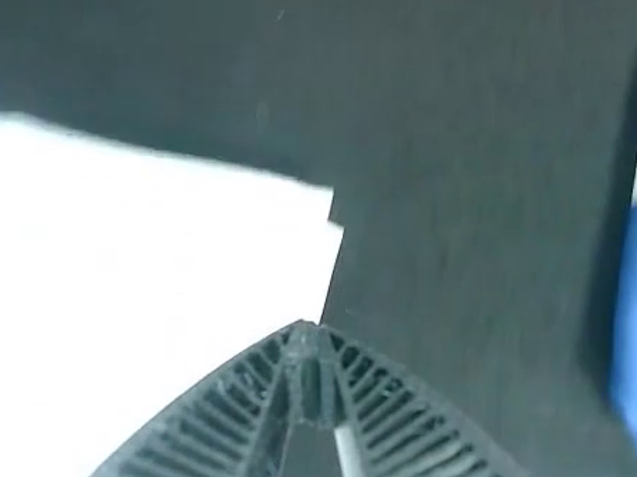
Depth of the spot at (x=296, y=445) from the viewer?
10.5 inches.

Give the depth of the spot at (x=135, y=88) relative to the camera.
10.9 inches.

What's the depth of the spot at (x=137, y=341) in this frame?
10.7 inches.

